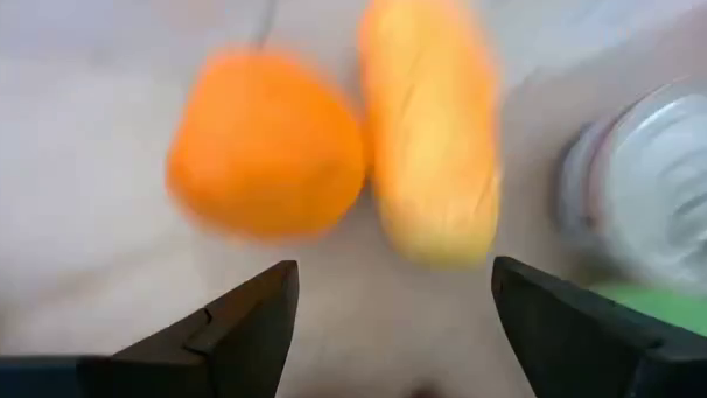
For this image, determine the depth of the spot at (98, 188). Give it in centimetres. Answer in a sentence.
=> The camera sees the spot at (98, 188) at a depth of 18.2 cm.
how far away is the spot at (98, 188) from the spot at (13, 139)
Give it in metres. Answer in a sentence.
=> The distance separating the spot at (13, 139) and the spot at (98, 188) is roughly 0.046 m.
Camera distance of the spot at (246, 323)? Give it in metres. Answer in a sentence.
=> The z-distance from the camera to the spot at (246, 323) is 0.070 m.
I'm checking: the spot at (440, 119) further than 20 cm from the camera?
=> No
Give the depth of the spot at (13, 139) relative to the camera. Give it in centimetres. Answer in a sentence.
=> From the lens, the spot at (13, 139) is about 18.1 cm away.
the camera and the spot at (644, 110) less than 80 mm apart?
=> No
